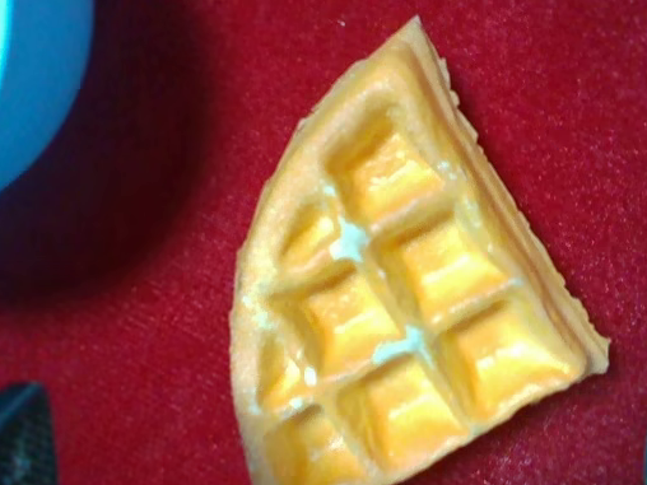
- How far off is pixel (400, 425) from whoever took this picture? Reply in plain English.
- From the lens, pixel (400, 425) is about 16.5 cm away.
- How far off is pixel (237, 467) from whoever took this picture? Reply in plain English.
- From the lens, pixel (237, 467) is about 20.5 cm away.
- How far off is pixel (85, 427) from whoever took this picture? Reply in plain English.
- From the lens, pixel (85, 427) is about 20.7 cm away.
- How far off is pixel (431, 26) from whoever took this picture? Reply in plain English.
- From the lens, pixel (431, 26) is about 17.5 cm away.
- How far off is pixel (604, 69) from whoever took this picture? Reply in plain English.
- From the lens, pixel (604, 69) is about 17.3 cm away.
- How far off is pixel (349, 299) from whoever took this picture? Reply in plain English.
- From the lens, pixel (349, 299) is about 16.4 cm away.
